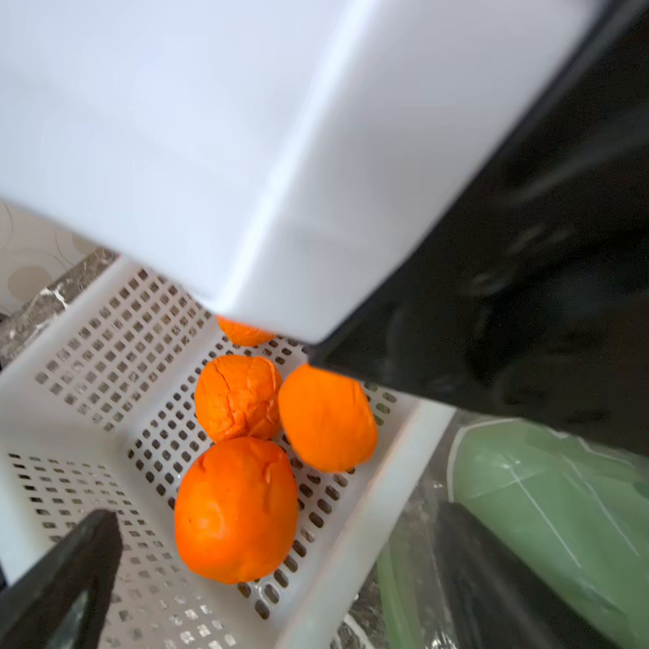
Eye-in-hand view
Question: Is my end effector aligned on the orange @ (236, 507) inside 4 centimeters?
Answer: no

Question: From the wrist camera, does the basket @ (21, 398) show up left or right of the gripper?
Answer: Looks like left.

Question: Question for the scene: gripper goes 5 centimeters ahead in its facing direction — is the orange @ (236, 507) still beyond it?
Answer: yes

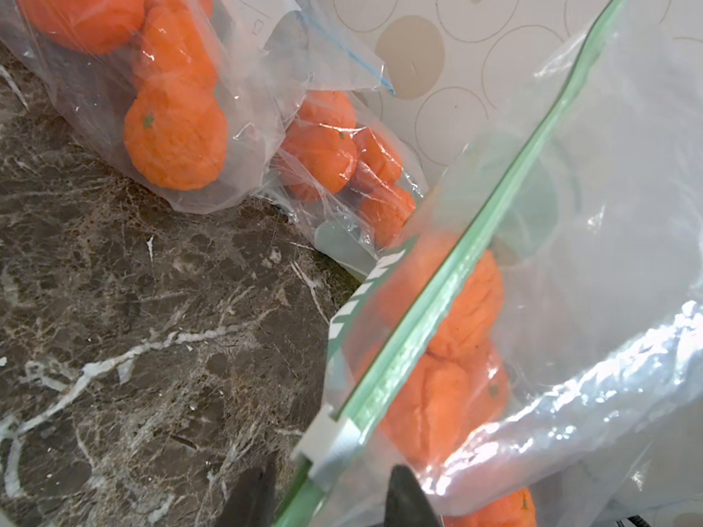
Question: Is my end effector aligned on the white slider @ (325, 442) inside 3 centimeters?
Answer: yes

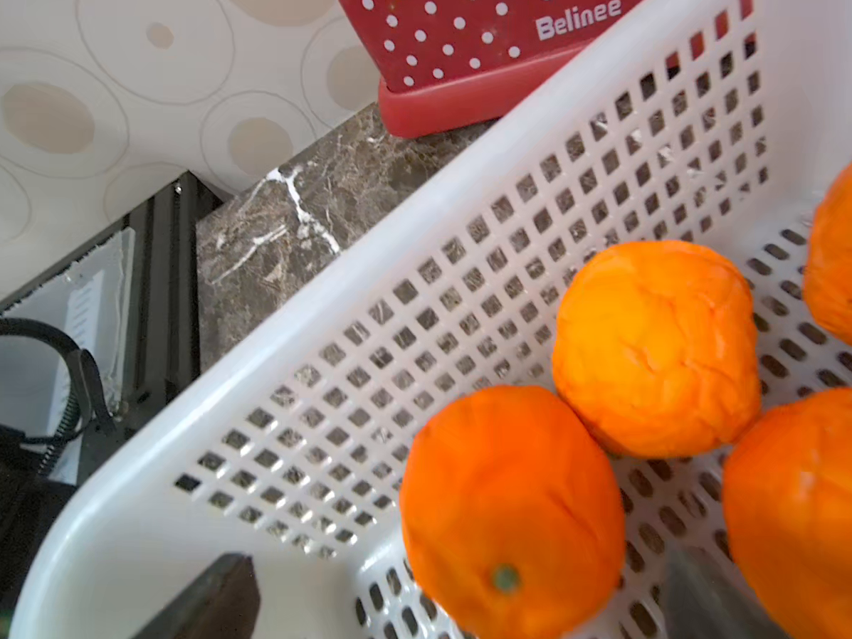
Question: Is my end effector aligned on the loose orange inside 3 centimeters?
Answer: yes

